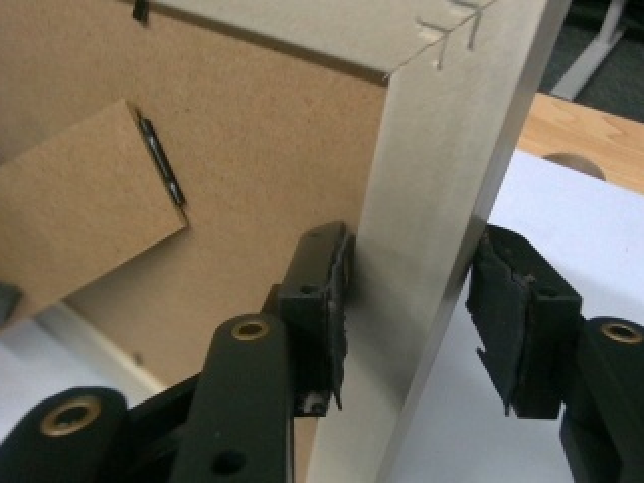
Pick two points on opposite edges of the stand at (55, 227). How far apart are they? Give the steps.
Real size ≈ 5.2 cm
Edge pixels: (16, 158), (86, 283)
Size in the image = √((86 - 16)² + (283 - 158)²) = 143 px
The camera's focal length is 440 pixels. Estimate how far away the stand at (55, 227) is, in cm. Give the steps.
Depth = focal length × real size / size in the image = 440 × 5.2 / 143 = 16.0 cm
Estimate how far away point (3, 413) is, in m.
0.218
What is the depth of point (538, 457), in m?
0.190
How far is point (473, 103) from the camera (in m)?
0.074
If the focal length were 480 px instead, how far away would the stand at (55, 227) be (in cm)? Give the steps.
Depth = focal length × real size / size in the image = 480 × 5.2 / 143 = 17.5 cm
